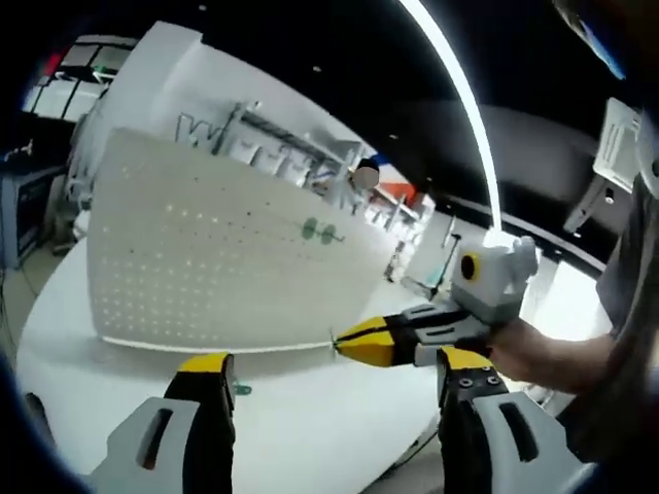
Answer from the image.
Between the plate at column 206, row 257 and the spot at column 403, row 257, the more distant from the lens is the spot at column 403, row 257.
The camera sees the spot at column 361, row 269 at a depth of 1.9 ft.
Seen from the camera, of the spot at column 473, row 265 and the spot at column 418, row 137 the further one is the spot at column 418, row 137.
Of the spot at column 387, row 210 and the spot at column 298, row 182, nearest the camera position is the spot at column 298, row 182.
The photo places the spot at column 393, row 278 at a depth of 7.4 ft.
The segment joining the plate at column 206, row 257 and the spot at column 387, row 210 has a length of 12.6 ft.
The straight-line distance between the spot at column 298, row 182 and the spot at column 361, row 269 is 6.9 ft.
